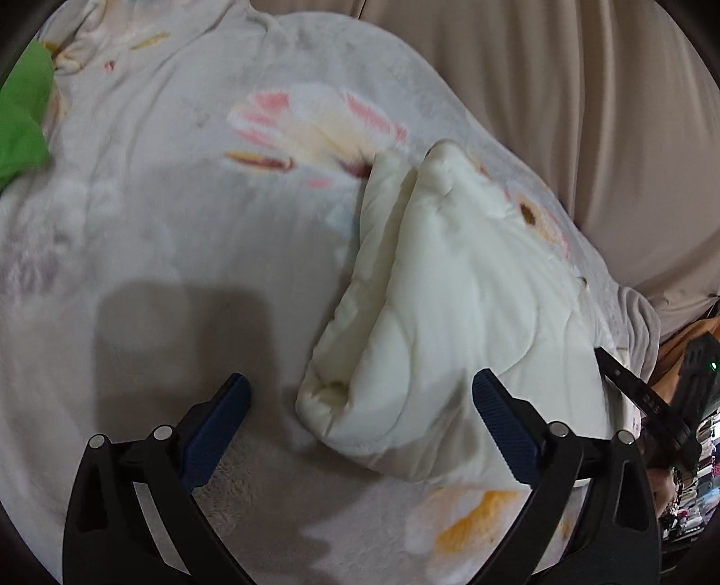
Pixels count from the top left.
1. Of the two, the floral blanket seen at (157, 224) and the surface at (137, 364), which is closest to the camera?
the surface at (137, 364)
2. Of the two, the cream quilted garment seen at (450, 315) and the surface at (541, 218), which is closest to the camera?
the cream quilted garment seen at (450, 315)
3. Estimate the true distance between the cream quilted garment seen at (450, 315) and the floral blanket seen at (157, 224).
15.9 centimeters
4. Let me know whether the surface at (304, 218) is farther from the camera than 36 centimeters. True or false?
false
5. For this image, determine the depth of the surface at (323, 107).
20.4 centimeters
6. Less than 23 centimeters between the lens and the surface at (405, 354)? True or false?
true
